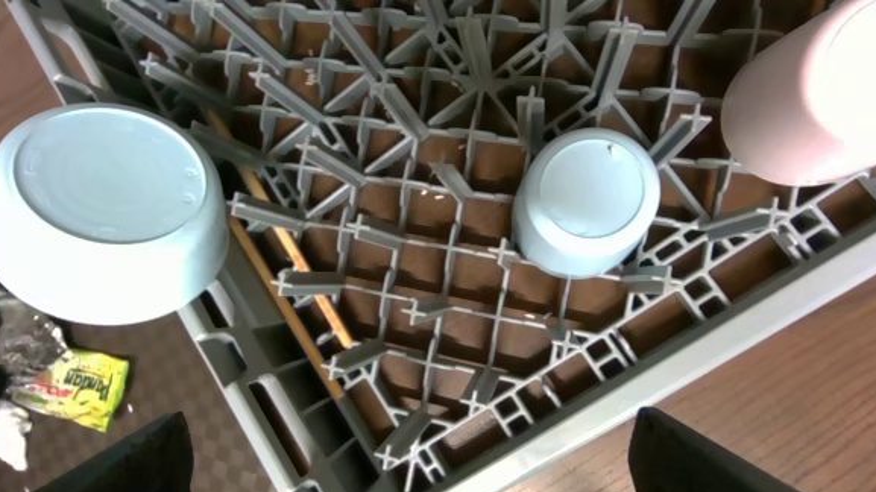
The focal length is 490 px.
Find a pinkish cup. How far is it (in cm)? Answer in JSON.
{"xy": [823, 91], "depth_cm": 17.7}
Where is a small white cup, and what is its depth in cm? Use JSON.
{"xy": [586, 198], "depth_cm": 21.3}
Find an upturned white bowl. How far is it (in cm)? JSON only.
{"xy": [100, 213], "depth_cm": 22.6}
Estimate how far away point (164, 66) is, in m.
0.297
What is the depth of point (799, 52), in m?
0.185
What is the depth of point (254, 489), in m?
0.364
